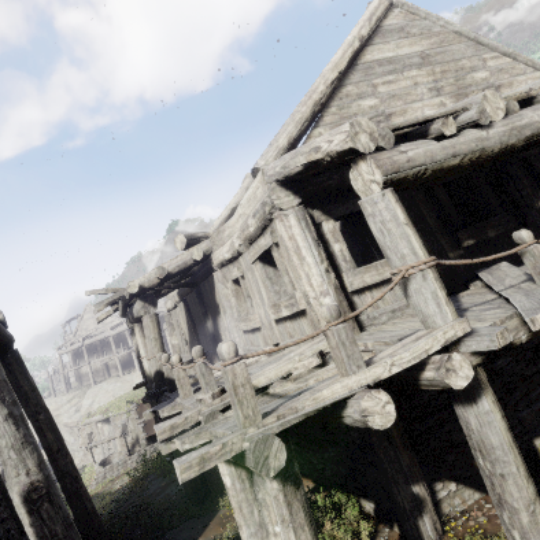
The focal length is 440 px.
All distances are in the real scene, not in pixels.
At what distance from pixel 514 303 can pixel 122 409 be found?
84.6 feet

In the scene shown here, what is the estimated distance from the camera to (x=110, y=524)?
11.1 metres

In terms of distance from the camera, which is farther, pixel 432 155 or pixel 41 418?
pixel 41 418

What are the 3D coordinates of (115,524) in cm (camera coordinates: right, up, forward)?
(-403, -659, 1113)

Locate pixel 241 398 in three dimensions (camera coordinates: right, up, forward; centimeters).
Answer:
(-27, -116, 398)

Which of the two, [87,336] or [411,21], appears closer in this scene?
[411,21]

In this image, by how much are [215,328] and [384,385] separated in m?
8.28

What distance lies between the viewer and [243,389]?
401cm

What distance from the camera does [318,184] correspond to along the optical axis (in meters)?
7.55

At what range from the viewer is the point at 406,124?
232 inches

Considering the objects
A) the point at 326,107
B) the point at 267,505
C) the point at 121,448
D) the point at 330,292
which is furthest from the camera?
the point at 121,448

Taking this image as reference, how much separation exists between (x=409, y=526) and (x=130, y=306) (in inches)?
358

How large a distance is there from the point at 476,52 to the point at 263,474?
33.6 feet

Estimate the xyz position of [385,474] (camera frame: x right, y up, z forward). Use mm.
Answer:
(1602, -2901, 6512)

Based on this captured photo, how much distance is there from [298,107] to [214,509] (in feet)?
27.6

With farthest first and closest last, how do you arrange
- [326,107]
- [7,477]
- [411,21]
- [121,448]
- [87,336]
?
[87,336]
[121,448]
[411,21]
[326,107]
[7,477]

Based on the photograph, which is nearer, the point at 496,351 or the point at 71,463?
the point at 496,351

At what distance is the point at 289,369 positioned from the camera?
6.28 metres

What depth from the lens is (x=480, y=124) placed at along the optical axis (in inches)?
238

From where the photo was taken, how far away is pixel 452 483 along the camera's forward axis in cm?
694

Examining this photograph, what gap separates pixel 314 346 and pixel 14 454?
4.13 meters

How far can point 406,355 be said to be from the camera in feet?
14.5

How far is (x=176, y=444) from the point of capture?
5353 millimetres
